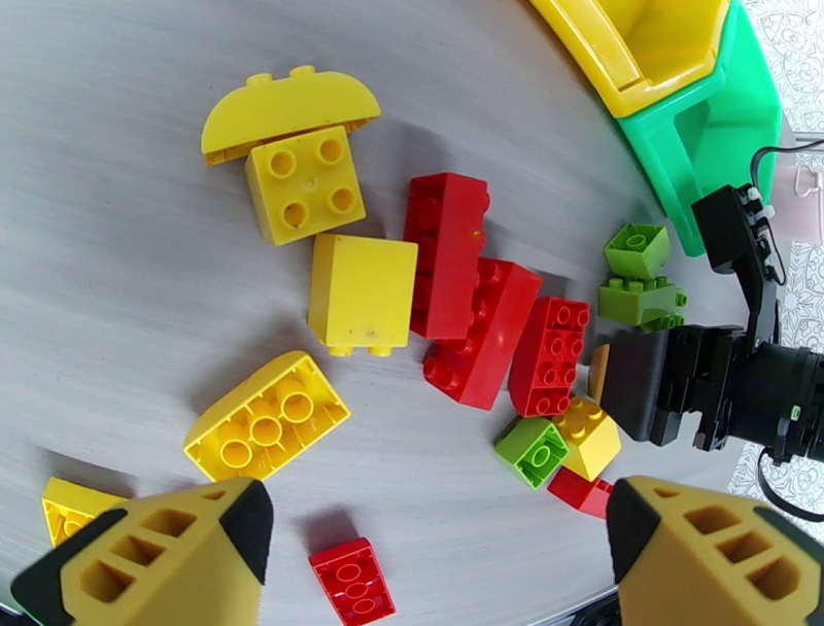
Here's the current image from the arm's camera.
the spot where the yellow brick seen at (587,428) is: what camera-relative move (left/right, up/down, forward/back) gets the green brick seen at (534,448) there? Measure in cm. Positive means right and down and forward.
[3.5, -0.7, 0.8]
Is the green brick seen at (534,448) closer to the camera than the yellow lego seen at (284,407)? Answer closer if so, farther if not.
farther
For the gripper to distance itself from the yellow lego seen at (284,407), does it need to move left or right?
right
